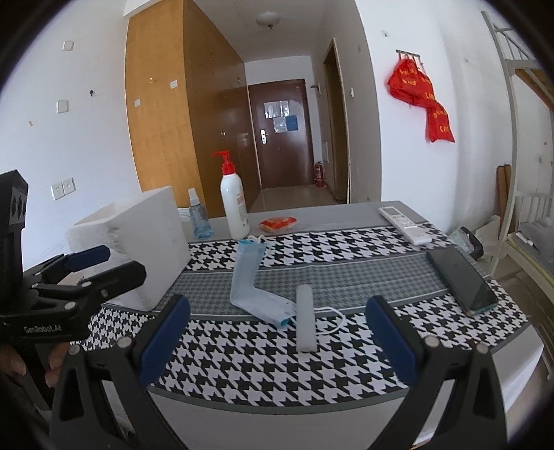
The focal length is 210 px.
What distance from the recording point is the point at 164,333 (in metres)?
0.075

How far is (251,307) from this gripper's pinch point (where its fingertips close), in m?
0.159

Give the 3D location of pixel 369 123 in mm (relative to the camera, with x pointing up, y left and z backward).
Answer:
(817, -665, -1278)

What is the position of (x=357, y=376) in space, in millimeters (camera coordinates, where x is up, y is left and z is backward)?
(-143, -81, -170)

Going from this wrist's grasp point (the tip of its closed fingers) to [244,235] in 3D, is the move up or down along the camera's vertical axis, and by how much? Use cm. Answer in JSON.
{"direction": "up", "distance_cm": 3.8}

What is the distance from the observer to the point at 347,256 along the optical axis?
0.368 meters

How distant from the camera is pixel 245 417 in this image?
14.4 cm

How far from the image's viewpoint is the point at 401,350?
0.065m

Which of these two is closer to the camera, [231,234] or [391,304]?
[391,304]

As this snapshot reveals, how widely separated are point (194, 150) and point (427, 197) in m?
1.765

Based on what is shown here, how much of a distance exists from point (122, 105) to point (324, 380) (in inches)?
78.99

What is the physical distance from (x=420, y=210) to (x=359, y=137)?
0.784 metres

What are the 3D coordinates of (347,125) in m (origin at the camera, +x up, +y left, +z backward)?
(1.081, -0.690, -1.801)

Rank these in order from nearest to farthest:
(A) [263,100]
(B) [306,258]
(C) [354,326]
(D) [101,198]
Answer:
(C) [354,326], (B) [306,258], (D) [101,198], (A) [263,100]

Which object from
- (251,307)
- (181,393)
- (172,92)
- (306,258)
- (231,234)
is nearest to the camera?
(181,393)

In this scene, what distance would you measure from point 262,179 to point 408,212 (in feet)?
11.971

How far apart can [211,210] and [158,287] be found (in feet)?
4.652

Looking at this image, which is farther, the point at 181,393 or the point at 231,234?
the point at 231,234

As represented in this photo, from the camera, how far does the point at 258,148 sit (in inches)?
145.27

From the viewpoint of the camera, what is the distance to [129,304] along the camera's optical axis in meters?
0.284

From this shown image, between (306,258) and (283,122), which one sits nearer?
(306,258)

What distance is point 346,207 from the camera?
586mm

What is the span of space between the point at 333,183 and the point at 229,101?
1.848 meters

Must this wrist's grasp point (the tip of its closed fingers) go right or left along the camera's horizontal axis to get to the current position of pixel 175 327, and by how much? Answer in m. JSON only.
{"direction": "left", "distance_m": 0.049}

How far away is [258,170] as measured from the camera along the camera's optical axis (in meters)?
3.830

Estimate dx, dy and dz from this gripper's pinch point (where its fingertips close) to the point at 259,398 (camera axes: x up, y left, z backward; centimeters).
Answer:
(-12.3, 1.9, -3.4)

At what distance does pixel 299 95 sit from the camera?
10.497 feet
